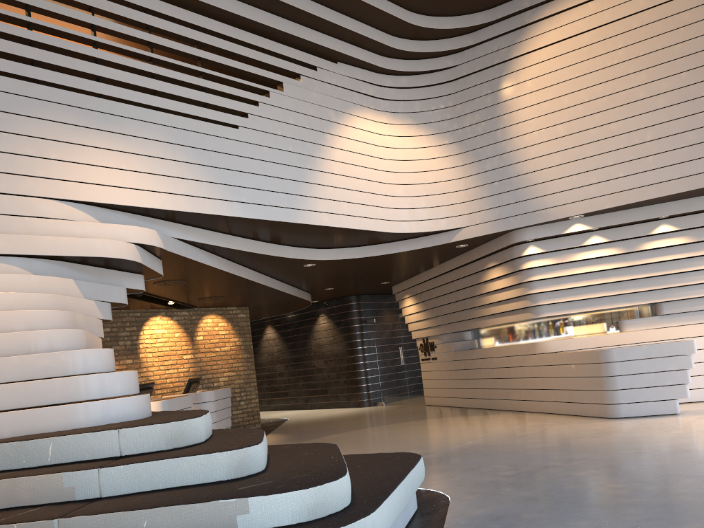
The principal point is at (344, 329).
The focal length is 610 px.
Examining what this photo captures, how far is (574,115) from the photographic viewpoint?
8.01 metres

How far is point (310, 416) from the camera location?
44.4ft

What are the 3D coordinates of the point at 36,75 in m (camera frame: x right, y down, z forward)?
(-2.76, -2.26, 5.41)

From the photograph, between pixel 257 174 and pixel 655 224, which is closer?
pixel 257 174

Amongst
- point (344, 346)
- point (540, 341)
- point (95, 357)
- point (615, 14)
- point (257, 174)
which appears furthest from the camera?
point (344, 346)

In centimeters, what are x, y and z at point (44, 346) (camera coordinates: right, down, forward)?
(-214, 12, 432)

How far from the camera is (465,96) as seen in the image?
880cm

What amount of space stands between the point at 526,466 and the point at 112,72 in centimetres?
545

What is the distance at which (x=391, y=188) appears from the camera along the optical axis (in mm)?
8724

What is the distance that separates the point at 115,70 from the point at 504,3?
17.7 feet

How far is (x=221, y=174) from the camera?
21.9 ft

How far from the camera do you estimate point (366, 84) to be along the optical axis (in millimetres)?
8613

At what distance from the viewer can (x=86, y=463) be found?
3.52 metres

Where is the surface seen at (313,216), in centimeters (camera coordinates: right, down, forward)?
(-40, -141, 759)

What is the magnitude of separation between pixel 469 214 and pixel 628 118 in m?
2.33

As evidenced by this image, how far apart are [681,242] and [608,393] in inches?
89.3

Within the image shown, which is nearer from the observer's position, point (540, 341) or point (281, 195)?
point (281, 195)

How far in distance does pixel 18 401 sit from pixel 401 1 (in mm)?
6904

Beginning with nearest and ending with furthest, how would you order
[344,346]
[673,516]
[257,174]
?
[673,516], [257,174], [344,346]

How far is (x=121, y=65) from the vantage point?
19.8 feet

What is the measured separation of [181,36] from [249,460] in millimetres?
5224

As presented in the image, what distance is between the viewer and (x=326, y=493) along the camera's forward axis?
3038mm

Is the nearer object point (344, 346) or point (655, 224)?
point (655, 224)
